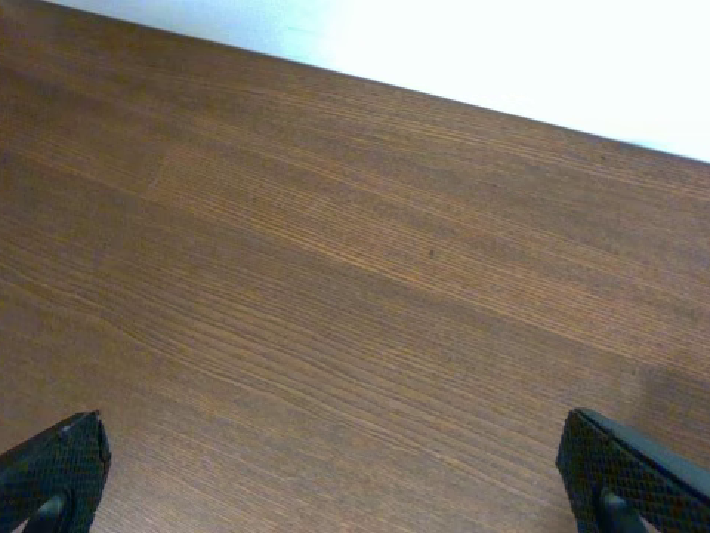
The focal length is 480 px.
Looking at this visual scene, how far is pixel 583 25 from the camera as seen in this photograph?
27.6 cm

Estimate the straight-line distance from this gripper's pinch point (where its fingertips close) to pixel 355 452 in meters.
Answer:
0.236

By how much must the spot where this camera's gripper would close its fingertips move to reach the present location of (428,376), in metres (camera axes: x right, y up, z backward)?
(0.053, -0.040, -0.228)

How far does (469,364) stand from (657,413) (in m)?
0.118

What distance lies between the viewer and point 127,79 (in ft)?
1.352

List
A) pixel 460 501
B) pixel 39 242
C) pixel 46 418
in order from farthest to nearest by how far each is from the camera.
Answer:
pixel 39 242, pixel 46 418, pixel 460 501

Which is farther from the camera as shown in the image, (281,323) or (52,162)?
(52,162)

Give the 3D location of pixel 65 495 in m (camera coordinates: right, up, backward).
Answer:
(-0.050, -0.039, -0.080)

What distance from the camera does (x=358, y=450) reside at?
314 mm

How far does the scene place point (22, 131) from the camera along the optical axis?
40.8cm

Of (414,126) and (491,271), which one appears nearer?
(491,271)

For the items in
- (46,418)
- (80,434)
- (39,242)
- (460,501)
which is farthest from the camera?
(39,242)

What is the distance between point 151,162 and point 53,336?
15.5cm

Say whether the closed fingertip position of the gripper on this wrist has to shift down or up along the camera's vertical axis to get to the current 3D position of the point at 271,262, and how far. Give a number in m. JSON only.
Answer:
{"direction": "up", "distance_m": 0.037}

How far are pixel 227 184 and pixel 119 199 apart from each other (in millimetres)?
91

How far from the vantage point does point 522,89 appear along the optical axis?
0.342m

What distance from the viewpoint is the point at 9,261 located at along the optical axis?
374 millimetres

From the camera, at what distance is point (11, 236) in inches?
14.98

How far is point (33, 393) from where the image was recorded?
0.343 meters

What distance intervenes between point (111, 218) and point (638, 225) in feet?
1.290

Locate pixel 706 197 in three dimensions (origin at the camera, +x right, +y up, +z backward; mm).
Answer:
(244, 48, -340)

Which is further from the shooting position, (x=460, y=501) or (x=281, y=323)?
(x=281, y=323)

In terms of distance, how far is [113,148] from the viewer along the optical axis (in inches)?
15.52

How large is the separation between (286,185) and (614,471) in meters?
0.321

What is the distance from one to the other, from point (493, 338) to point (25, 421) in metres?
0.339

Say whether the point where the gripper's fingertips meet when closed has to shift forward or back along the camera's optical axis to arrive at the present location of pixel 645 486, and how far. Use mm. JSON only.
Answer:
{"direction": "back", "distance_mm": 23}

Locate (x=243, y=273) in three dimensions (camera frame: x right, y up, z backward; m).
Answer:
(-0.083, -0.005, -0.354)
